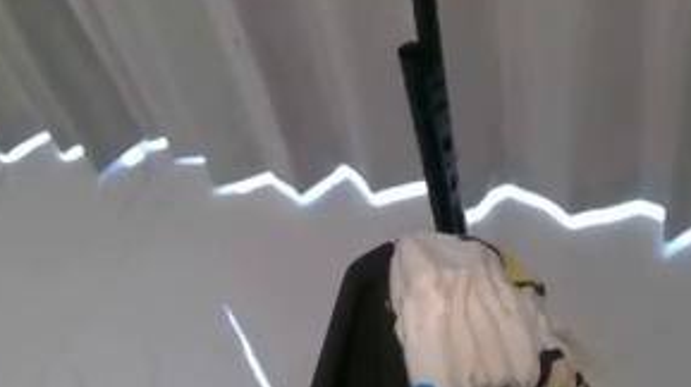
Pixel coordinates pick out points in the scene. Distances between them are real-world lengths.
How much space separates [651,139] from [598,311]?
1.015 ft

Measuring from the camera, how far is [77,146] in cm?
195.0

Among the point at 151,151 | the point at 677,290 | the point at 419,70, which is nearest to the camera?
the point at 419,70

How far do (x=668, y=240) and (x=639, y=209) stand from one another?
3.06 inches

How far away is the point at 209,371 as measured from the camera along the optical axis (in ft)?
4.72

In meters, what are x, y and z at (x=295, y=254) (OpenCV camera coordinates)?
(-0.102, 0.128, 1.595)

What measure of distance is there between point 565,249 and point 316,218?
0.51 metres

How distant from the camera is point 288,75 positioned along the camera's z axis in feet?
5.04

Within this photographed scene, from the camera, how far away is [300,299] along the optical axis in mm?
1513

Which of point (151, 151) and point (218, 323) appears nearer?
point (218, 323)

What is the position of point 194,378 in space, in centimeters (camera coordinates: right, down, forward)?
(-28.2, 34.9, 143.4)

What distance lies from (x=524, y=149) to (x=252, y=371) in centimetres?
65.7

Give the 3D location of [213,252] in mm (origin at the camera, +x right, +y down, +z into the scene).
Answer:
(-278, 128, 1654)

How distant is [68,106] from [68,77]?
0.07 m

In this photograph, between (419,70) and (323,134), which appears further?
(323,134)

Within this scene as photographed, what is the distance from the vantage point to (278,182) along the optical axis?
5.638 ft

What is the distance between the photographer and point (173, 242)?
1697mm

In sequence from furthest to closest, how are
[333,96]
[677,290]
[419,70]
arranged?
[333,96] > [677,290] > [419,70]

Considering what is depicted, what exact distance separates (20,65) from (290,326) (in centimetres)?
88.8

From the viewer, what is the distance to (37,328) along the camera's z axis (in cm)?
160.2

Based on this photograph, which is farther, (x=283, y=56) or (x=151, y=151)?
(x=151, y=151)

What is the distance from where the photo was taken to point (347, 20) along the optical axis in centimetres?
139.8

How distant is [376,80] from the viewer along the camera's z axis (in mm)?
1470
